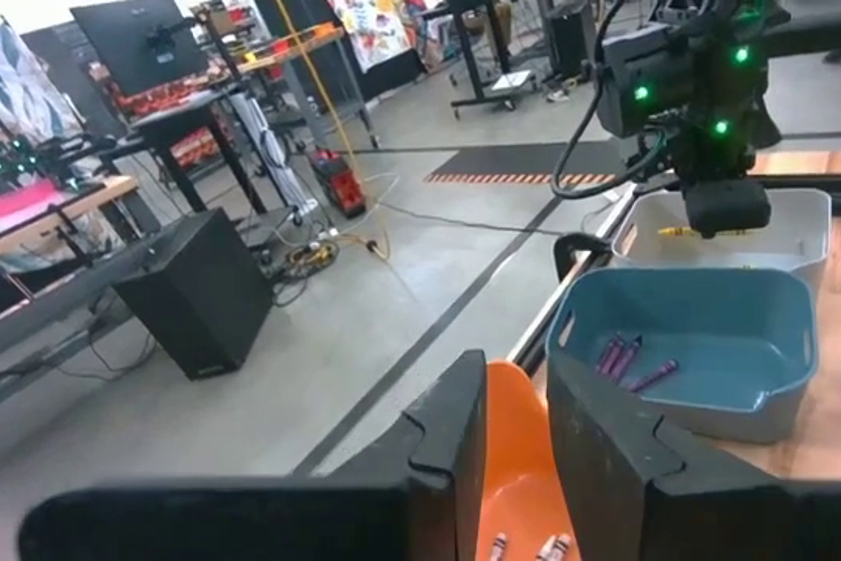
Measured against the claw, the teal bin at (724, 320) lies right.
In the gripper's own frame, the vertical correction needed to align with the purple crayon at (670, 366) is 18.0 cm down.
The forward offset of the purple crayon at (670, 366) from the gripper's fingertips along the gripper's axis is 32.5 cm.
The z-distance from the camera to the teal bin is 47.9 cm.
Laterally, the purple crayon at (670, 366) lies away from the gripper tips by 17.7 cm to the right.
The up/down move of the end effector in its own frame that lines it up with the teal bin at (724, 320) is 14.0 cm down.
